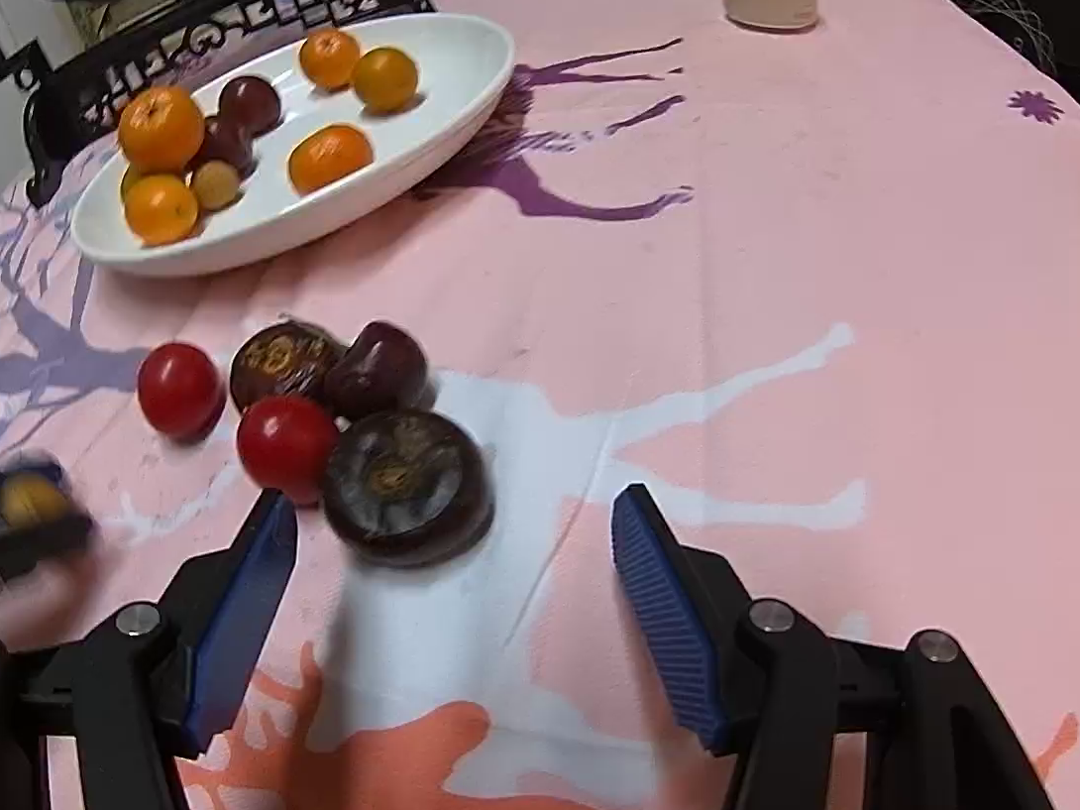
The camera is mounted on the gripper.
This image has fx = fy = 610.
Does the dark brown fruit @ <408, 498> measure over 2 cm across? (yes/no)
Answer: Yes
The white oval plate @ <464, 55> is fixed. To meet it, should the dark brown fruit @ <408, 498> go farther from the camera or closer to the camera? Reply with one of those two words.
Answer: Farther
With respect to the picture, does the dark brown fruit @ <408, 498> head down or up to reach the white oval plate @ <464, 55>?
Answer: Up
